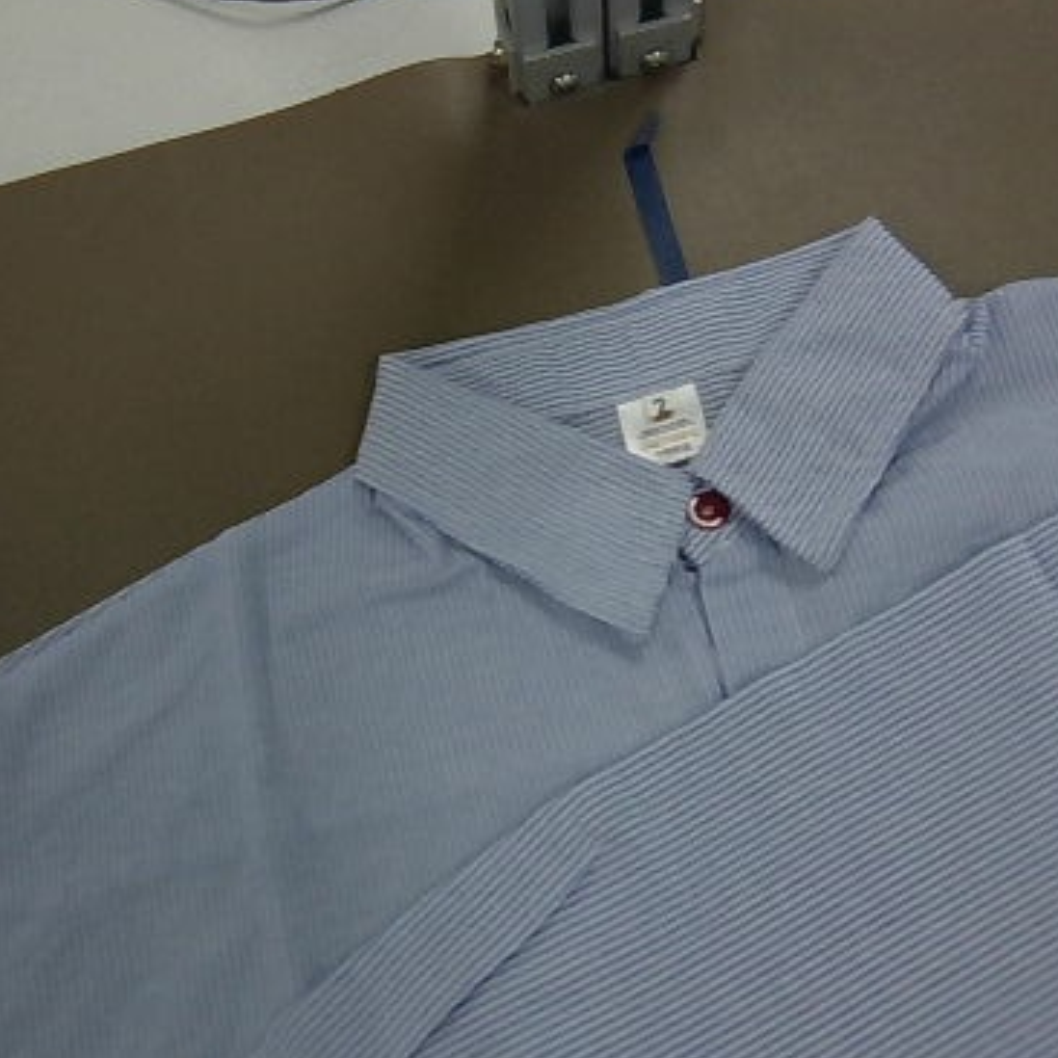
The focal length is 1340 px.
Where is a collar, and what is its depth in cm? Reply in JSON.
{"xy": [839, 328], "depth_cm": 42.2}
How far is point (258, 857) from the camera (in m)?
0.377
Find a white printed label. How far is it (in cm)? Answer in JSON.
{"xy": [660, 429], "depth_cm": 41.9}
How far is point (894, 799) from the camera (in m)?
0.365
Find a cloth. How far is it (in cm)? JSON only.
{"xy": [30, 914], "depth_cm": 37.6}
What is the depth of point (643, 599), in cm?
39.3
